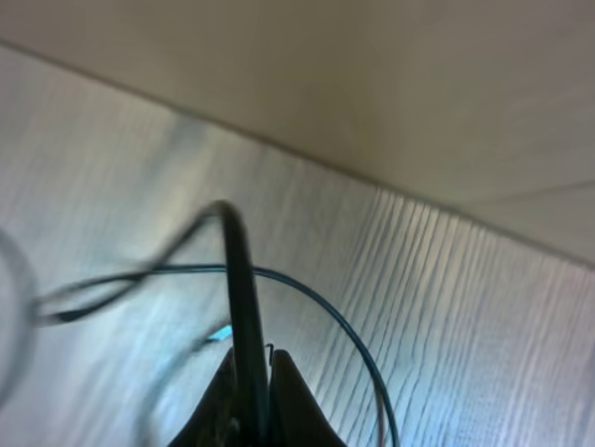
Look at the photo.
**Report the depth value at the spot at (585, 366).**
33.3 centimetres

**I'm trying to tell which is farther from the camera, the spot at (572, 61) or the spot at (127, 106).**
the spot at (127, 106)

**Tell me the distance from the viewpoint to the spot at (492, 395).**
31.7 centimetres

**how far away is the spot at (336, 246) from the camera in this shot**
30.2 centimetres

**what's the real distance the spot at (202, 296) to the spot at (585, 366)**
30.5 centimetres

